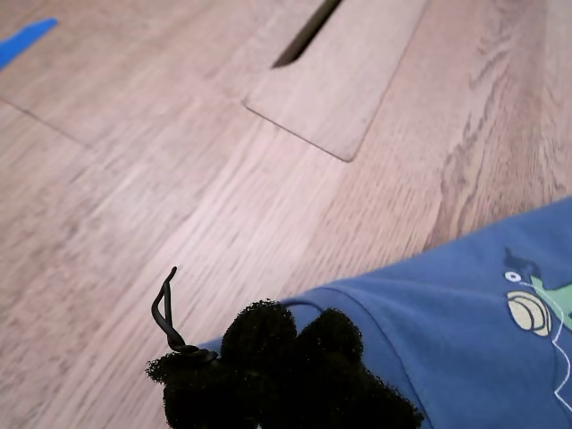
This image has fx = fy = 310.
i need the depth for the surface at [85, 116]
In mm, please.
It's 172 millimetres away.

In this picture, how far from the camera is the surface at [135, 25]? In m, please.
Roughly 0.207 metres.

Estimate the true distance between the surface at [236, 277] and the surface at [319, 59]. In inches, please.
They're about 6.8 inches apart.

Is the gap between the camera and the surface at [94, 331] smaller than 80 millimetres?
No

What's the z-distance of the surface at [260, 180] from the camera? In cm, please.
Approximately 17.9 centimetres.

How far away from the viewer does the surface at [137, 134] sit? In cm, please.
About 17.4 centimetres from the camera.

